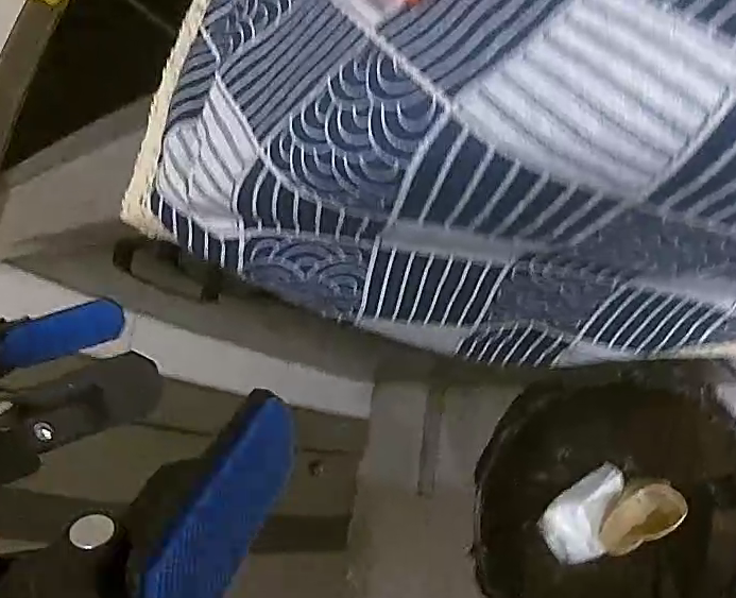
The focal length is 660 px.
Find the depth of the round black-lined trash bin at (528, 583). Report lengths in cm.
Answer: 52.8 cm.
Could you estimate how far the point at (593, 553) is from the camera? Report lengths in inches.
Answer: 21.0 in.
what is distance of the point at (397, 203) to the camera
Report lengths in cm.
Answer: 26.5 cm.
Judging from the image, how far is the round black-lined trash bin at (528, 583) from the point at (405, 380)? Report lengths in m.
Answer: 0.749 m.
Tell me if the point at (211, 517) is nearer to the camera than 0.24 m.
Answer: Yes.
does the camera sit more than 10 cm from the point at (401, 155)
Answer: Yes.
